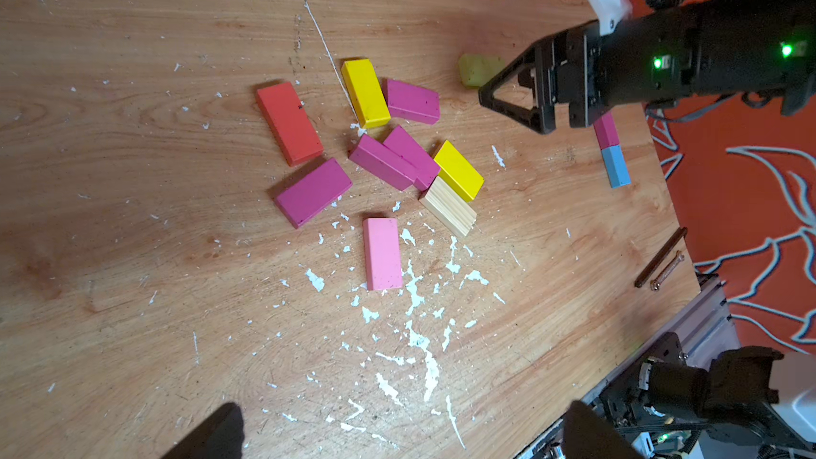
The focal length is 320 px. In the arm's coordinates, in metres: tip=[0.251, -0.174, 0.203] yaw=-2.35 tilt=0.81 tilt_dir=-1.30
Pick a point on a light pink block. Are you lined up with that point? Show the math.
Light pink block: pixel (380, 229)
Going straight down, the gripper lands at: (297, 352)
Error right in the image ≈ 0.063 m
Error up in the image ≈ 0.096 m
Image right, in the arm's axes = (cos(yaw), sin(yaw)) = (cos(-2.35), sin(-2.35)) = (-0.703, -0.711)
Image up, in the arm's axes = (-sin(yaw), cos(yaw)) = (0.711, -0.703)
Move = error right × image right + error up × image up = 0.063 × (-0.703, -0.711) + 0.096 × (0.711, -0.703) = (0.024, -0.112) m
Goal = tip + move = (0.251, -0.174) + (0.024, -0.112) = (0.275, -0.286) m
Length of the move = √(0.024² + (-0.112)²) = 0.115 m
Lined up (within 0.02 m)? 0.115 ≥ 0.02, so no
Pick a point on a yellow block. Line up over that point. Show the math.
Yellow block: pixel (358, 72)
Going straight down, the gripper lands at: (297, 352)
Error right in the image ≈ 0.038 m
Error up in the image ≈ 0.234 m
Image right, in the arm's axes = (cos(yaw), sin(yaw)) = (cos(-2.35), sin(-2.35)) = (-0.703, -0.711)
Image up, in the arm's axes = (-sin(yaw), cos(yaw)) = (0.711, -0.703)
Move = error right × image right + error up × image up = 0.038 × (-0.703, -0.711) + 0.234 × (0.711, -0.703) = (0.140, -0.192) m
Goal = tip + move = (0.251, -0.174) + (0.140, -0.192) = (0.391, -0.366) m
Length of the move = √(0.140² + (-0.192)²) = 0.238 m
Lined up to begin with (within 0.02 m)? 0.238 ≥ 0.02, so no
